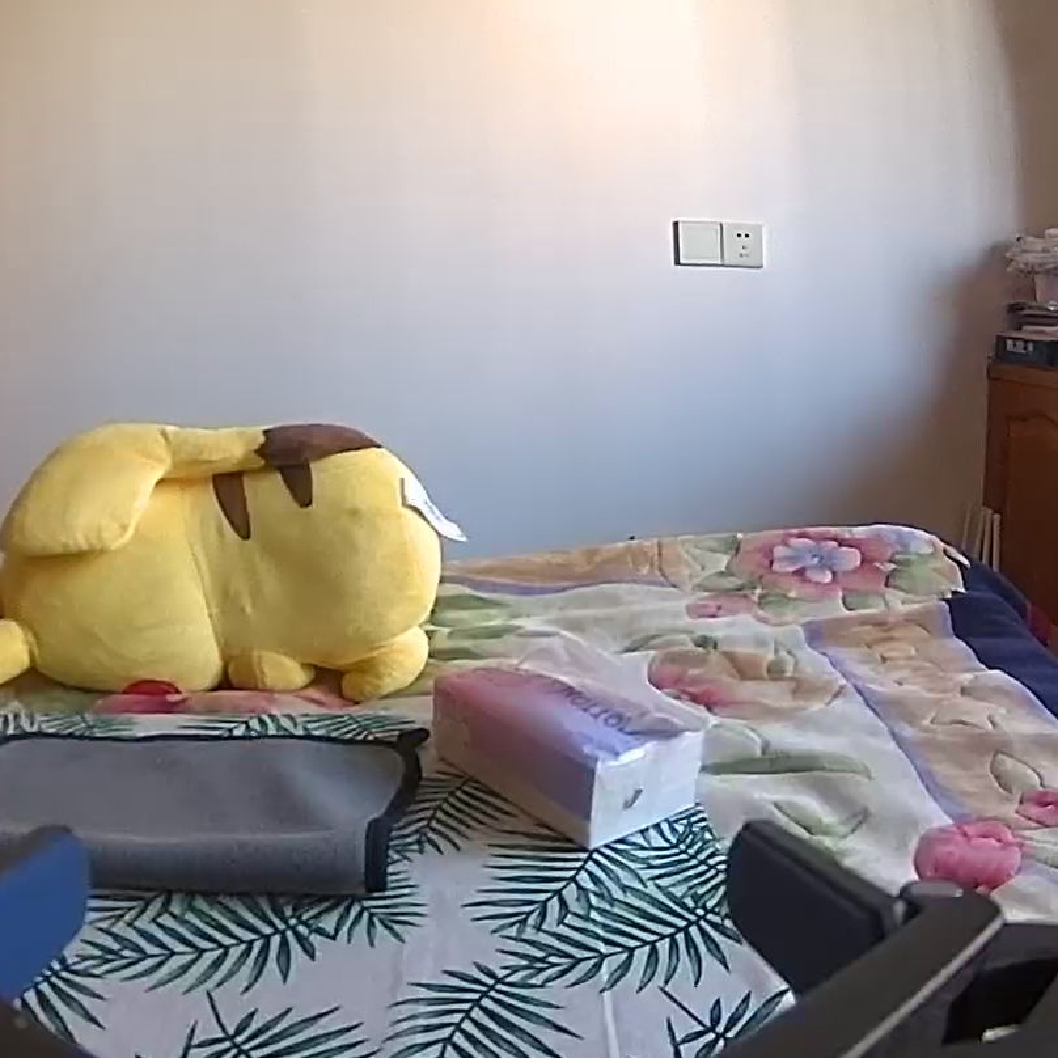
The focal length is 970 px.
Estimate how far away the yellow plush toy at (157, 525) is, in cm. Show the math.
Actual size ≈ 21.4 cm
Endpoints: (155, 426), (162, 680)
Apparent size = √((162 − 155)² + (680 − 426)²) = 254 px
Depth = focal length × actual size / apparent size = 970 × 21.4 / 254 = 81.7 cm
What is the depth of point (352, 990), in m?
0.400
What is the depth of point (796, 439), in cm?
173.4
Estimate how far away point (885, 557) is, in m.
0.981
